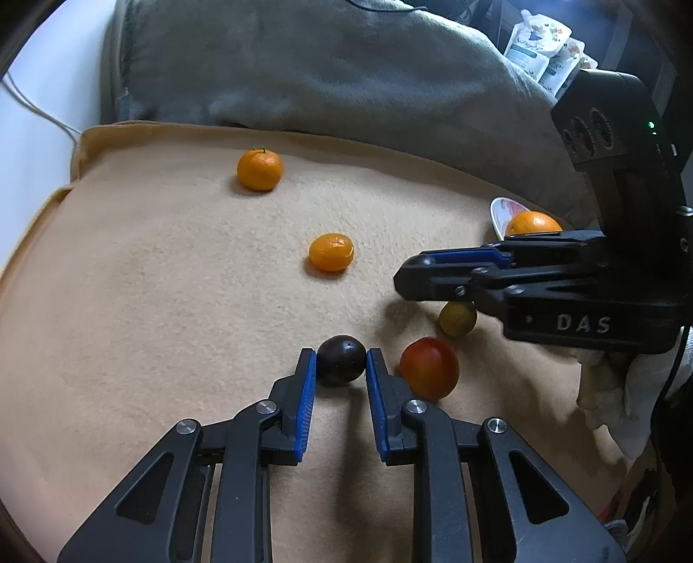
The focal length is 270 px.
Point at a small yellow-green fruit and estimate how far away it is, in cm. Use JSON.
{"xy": [455, 318], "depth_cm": 15.1}
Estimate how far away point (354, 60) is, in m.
0.177
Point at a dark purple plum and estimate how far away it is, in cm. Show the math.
Pixel: (341, 364)
Edge pixels: (341, 334), (341, 386)
Size in the image = 386 - 334 = 52 px
Actual size ≈ 2.4 cm
Distance from the camera = focal length * actual size / size in the image = 270 * 2.4 / 52 = 12.5 cm
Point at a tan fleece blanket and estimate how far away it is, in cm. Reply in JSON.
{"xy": [173, 277], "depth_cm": 13.3}
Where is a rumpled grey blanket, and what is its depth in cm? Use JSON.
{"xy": [324, 74], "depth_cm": 18.3}
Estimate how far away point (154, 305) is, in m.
0.120
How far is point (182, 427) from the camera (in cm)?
6.2
